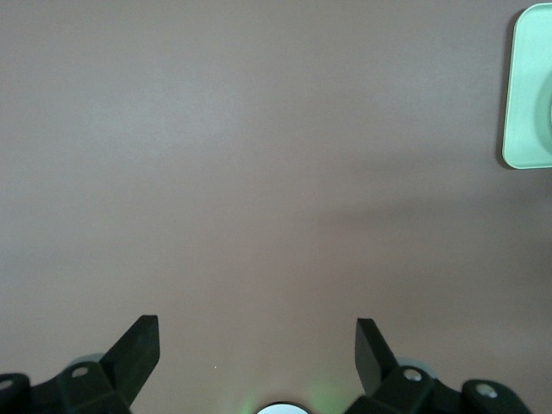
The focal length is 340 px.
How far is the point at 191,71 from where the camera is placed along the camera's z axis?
57.0 cm

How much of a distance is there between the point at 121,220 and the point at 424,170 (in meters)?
0.56

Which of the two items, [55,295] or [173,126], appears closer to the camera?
[173,126]

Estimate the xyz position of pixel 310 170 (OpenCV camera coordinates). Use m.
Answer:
(0.058, -0.072, 0.601)

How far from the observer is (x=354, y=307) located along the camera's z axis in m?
0.65

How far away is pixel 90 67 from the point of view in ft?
1.87

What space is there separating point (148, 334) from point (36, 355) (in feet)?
2.41

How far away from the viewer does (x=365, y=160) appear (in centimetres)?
59.8

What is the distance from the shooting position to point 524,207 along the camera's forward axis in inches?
24.15

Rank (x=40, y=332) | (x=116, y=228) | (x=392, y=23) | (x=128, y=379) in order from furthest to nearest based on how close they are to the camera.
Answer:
(x=40, y=332), (x=116, y=228), (x=392, y=23), (x=128, y=379)

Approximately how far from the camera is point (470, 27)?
555 mm

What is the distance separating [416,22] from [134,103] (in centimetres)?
49.7

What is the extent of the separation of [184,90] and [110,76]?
12.8 centimetres

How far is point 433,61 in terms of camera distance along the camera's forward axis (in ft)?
1.85

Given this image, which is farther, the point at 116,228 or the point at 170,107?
the point at 116,228

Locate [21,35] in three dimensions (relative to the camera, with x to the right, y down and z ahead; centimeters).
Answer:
(-43.2, -29.4, 56.0)

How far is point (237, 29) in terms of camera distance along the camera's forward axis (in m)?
0.56

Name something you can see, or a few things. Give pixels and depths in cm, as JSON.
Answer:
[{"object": "tray", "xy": [528, 94], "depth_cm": 57.4}]
